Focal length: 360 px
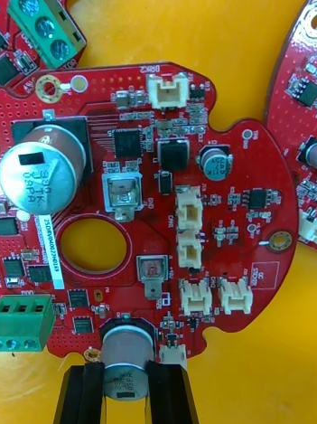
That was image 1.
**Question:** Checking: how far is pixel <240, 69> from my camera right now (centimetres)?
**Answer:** 9.6 centimetres

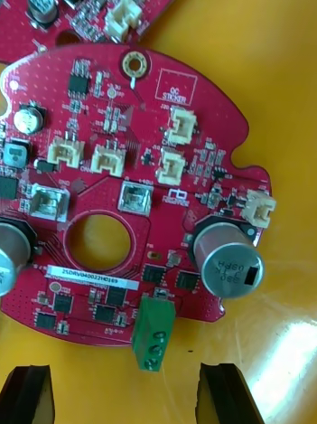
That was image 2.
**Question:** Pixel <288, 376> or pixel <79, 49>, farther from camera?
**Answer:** pixel <288, 376>

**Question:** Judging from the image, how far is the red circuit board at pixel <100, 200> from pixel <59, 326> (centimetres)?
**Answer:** 4.5 centimetres

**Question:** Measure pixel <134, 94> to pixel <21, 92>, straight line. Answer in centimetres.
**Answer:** 2.9 centimetres

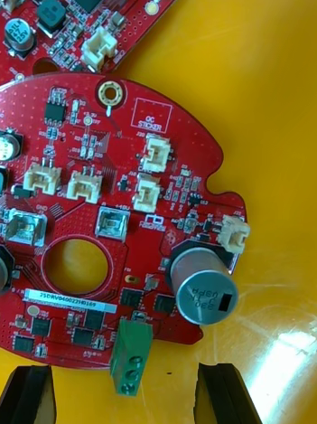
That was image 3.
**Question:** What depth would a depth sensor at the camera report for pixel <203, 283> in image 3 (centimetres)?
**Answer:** 9.1 centimetres

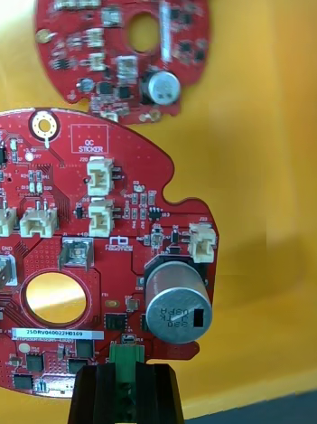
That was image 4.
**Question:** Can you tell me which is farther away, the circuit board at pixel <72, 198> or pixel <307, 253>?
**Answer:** pixel <307, 253>

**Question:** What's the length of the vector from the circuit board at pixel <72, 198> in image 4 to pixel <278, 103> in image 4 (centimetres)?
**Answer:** 15.7 centimetres

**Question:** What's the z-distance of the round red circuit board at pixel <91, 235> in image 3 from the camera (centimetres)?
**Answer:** 10.1 centimetres

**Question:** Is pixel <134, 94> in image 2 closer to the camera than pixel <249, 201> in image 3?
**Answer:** yes

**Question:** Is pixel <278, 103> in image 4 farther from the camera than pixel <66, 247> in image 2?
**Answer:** yes

